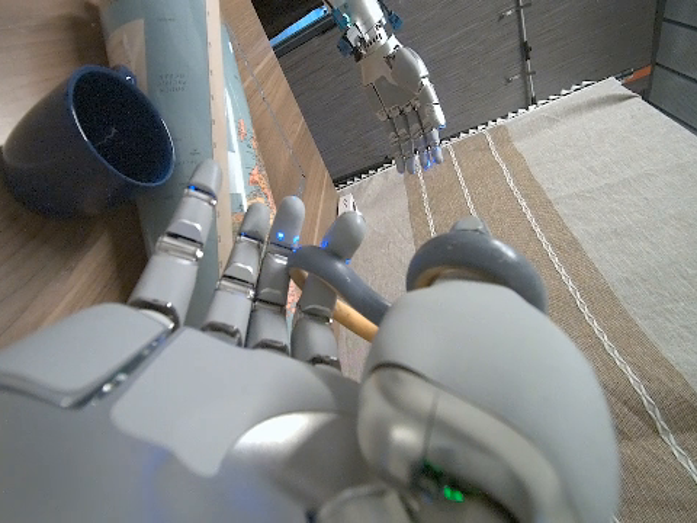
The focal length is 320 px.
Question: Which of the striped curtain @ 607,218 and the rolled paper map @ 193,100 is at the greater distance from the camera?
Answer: the striped curtain

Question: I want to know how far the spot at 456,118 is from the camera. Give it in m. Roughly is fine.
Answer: 2.01 m

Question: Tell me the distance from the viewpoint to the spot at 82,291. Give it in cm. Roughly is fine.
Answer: 26 cm

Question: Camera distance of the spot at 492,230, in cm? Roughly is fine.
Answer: 81 cm

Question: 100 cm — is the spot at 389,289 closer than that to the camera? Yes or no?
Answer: yes

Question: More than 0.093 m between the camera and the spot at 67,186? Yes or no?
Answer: yes

